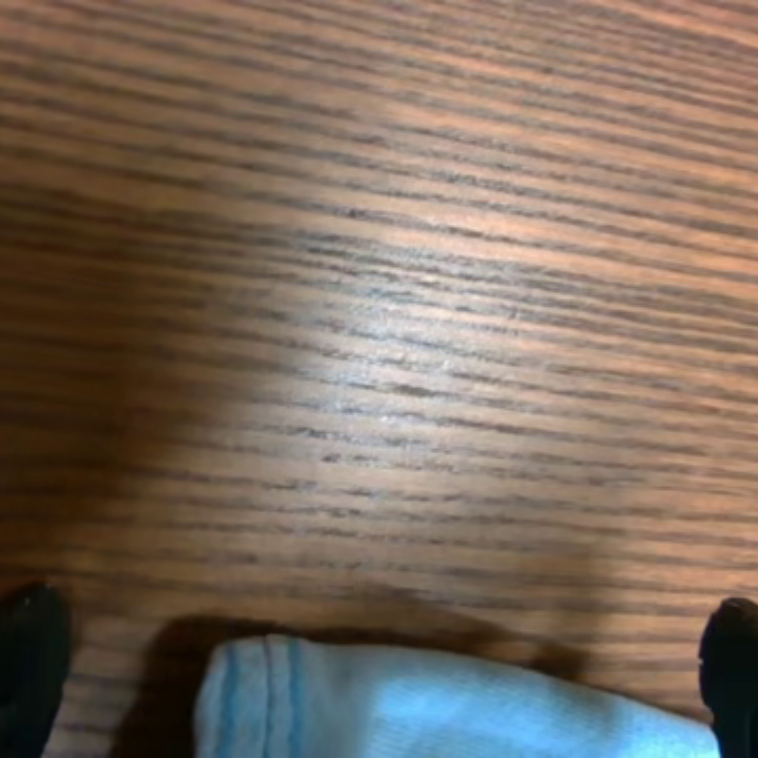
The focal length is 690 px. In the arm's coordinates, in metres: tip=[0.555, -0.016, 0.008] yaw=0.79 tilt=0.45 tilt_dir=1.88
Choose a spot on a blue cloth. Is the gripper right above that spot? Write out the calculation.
Blue cloth: at (300, 697)
Going straight down, the gripper lands at: (364, 586)
Offset right in the image ≈ -0.011 m
Offset up in the image ≈ -0.013 m
Image right, in the arm's axes = (cos(yaw), sin(yaw)) = (cos(0.79), sin(0.79)) = (0.704, 0.710)
Image up, in the arm's axes = (-sin(yaw), cos(yaw)) = (-0.710, 0.704)
Move = offset right × image right + offset up × image up = -0.011 × (0.704, 0.710) + (-0.013) × (-0.710, 0.704) = (0.001, -0.017) m
New position = tip + move = (0.555, -0.016) + (0.001, -0.017) = (0.556, -0.033) m
Length of the move = √(0.001² + (-0.017)²) = 0.017 m
Lined up (within 0.02 m)? 0.017 < 0.02, so yes
